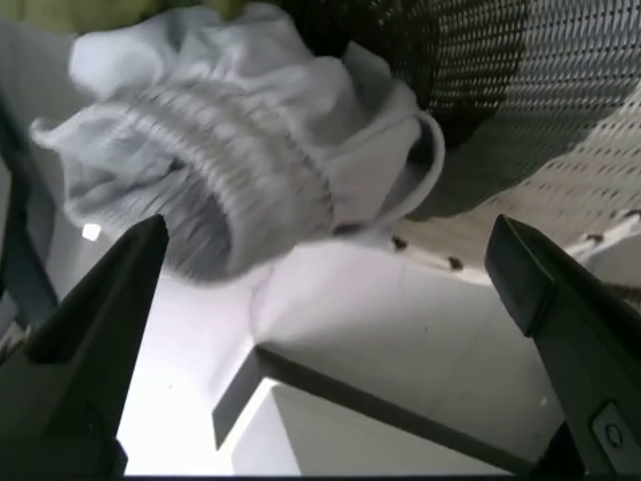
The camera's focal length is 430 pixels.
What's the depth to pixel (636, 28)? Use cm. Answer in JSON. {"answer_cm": 42.9}
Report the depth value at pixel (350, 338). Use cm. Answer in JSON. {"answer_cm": 77.1}
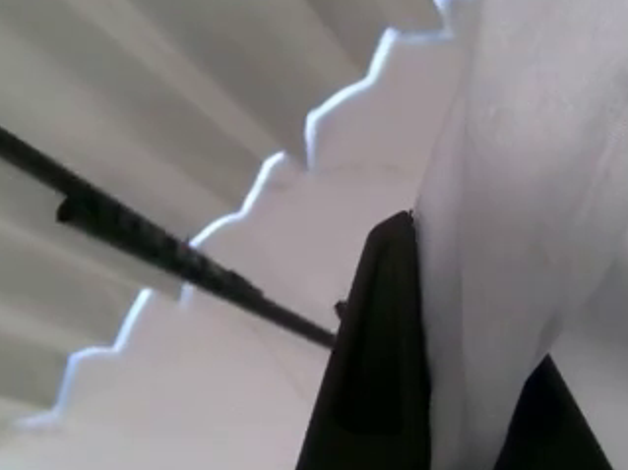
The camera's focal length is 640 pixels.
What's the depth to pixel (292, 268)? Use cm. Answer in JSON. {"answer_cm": 135.0}
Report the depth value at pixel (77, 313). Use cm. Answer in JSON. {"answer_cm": 143.0}
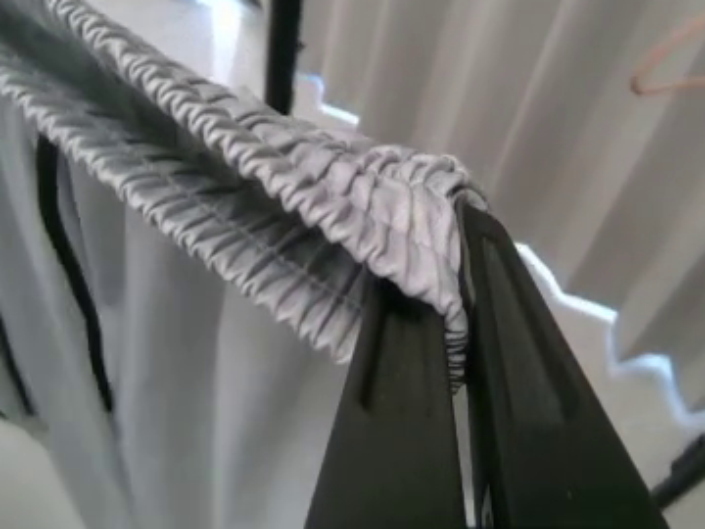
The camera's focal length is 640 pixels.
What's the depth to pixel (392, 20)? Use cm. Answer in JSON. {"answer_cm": 142.9}
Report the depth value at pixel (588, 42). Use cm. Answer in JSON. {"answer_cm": 112.0}
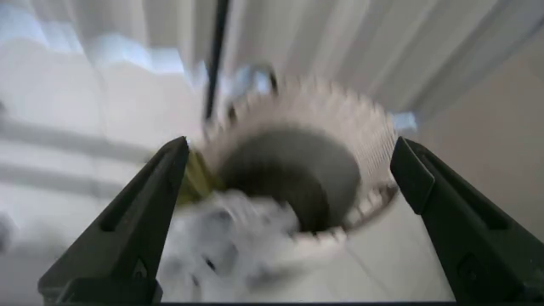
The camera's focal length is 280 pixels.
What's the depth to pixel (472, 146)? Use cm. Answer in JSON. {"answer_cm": 94.3}
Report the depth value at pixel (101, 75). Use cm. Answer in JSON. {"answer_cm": 104.5}
